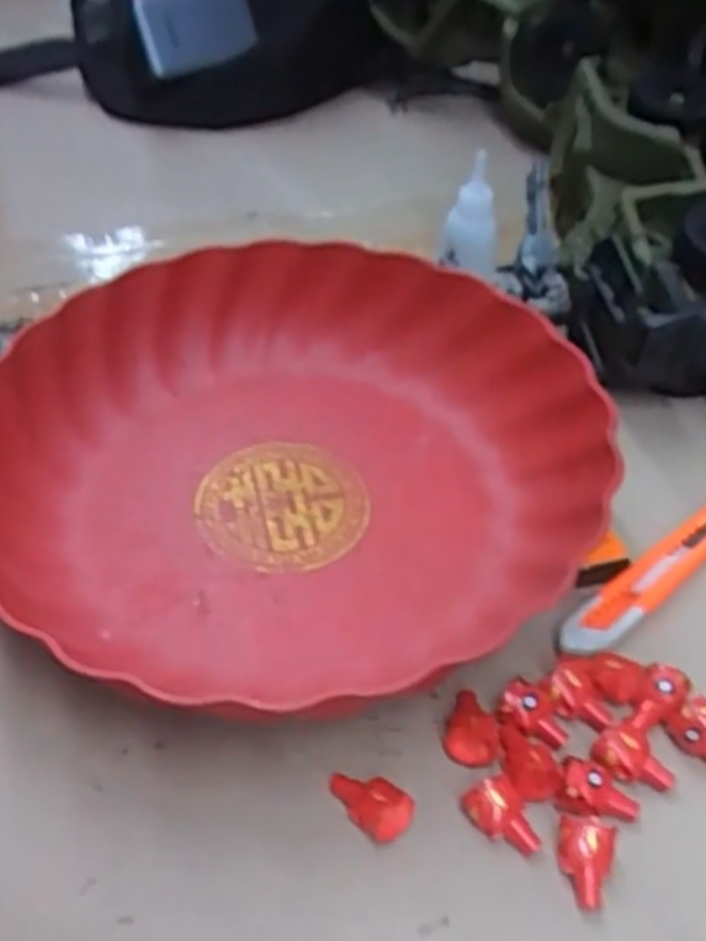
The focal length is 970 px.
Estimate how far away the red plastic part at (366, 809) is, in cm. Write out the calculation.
Edges: (333, 773), (402, 834)
True span ~ 2.9 cm
Span in the image = sqrt((402 - 333)**2 + (834 - 773)**2) = 92 px
Distance from the camera = focal length * true span / span in the image = 970 * 2.9 / 92 = 30.6 cm
